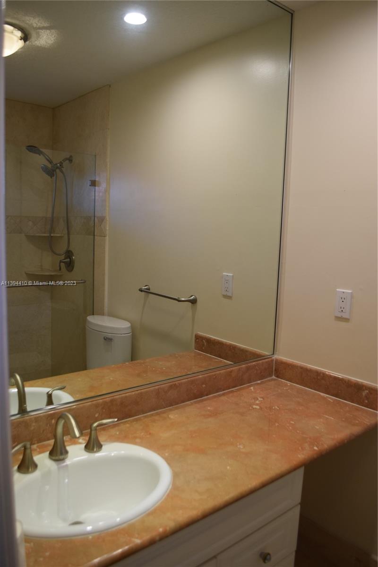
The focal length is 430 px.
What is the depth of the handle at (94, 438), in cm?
128.0
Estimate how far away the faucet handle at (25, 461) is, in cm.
113.5
